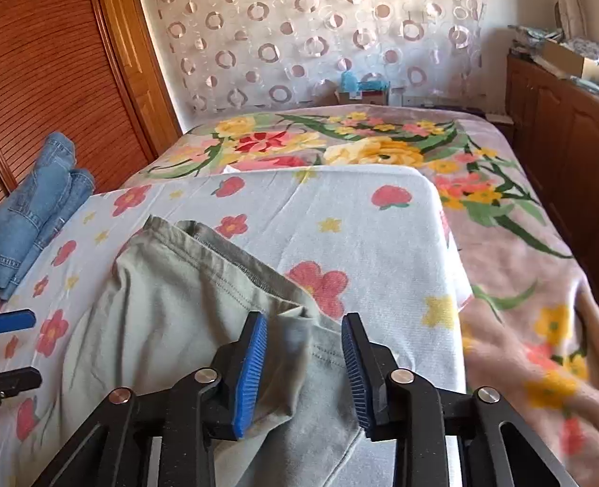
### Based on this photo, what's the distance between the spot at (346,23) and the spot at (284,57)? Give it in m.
About 0.48 m apart.

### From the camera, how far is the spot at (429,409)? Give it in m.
About 0.06 m.

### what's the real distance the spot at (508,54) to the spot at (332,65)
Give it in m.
Roughly 1.18 m in a straight line.

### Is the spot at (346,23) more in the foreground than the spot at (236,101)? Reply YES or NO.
YES.

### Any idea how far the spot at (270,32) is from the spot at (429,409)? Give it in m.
I get 2.21 m.

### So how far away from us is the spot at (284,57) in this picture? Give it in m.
The depth is 1.82 m.

